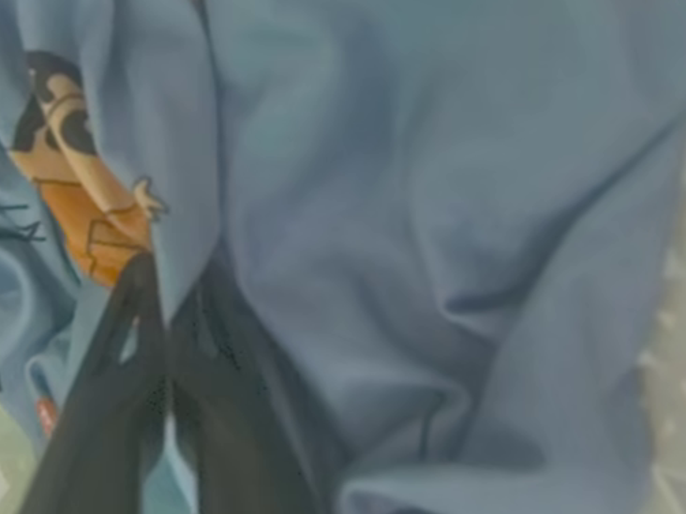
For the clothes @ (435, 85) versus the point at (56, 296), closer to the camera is the clothes @ (435, 85).
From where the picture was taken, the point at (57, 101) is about 80 mm away.
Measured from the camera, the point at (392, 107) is 85 mm away.
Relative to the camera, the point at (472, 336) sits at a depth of 93 mm.
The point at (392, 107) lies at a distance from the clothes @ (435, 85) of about 6 mm.
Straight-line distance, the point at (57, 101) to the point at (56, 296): 37 mm.
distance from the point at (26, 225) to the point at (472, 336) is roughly 66 mm
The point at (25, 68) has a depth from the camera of 82 mm.
